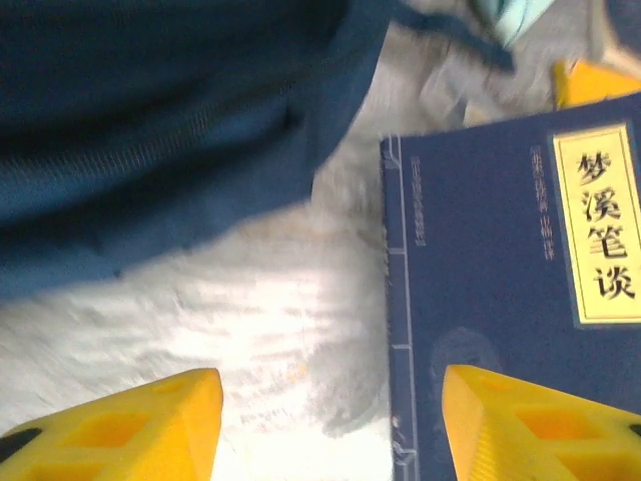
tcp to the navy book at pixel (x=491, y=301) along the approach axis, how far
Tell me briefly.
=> Roughly 3.2 inches ahead of the tips.
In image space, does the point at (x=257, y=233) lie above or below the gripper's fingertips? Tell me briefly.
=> The point at (x=257, y=233) appears above the gripper's fingertips in the photo.
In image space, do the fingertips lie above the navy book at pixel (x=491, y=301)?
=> No.
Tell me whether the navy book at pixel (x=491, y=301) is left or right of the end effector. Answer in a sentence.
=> The answer is right.
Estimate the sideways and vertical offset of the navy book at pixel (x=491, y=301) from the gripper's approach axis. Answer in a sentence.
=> The gripper should go 3.0 inches right and 1.2 inches down.
